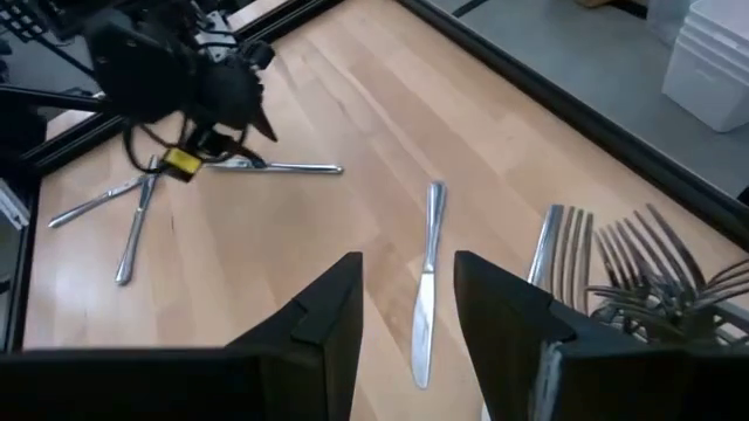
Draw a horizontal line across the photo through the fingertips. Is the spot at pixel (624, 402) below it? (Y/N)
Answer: Y
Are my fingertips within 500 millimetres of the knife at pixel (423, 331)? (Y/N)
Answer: Y
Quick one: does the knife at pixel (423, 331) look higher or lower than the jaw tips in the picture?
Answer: lower
